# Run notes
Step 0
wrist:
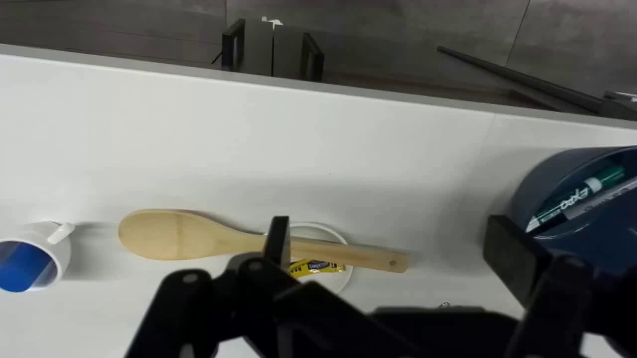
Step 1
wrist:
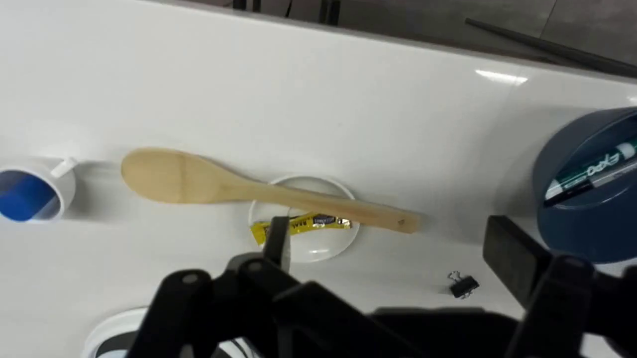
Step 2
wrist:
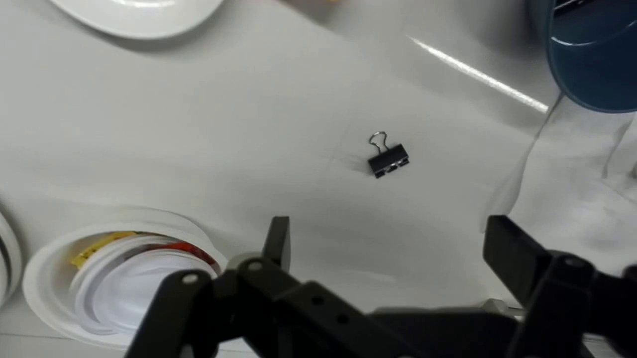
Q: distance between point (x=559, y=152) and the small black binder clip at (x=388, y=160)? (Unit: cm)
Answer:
18.0 centimetres
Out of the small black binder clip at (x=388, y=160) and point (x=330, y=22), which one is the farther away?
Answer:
the small black binder clip at (x=388, y=160)
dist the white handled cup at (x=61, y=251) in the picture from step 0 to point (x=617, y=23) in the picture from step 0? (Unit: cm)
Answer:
158.1 centimetres
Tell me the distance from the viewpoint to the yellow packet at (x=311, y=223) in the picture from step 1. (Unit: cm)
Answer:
39.5 centimetres
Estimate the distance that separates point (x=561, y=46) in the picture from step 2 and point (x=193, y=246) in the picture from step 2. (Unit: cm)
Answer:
34.3 centimetres
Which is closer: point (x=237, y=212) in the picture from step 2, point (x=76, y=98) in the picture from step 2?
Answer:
point (x=76, y=98) in the picture from step 2
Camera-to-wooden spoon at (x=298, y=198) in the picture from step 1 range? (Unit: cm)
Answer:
36.4 centimetres
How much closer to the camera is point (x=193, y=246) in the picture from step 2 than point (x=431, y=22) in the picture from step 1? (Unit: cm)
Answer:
78.5 centimetres
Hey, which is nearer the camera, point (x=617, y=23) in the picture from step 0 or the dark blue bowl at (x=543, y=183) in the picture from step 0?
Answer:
the dark blue bowl at (x=543, y=183) in the picture from step 0
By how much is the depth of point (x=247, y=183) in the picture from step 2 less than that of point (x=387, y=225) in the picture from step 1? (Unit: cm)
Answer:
7.1 centimetres
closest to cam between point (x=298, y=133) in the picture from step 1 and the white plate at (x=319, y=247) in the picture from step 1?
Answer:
point (x=298, y=133) in the picture from step 1
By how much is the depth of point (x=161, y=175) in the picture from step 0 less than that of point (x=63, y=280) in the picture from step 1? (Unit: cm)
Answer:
9.8 centimetres
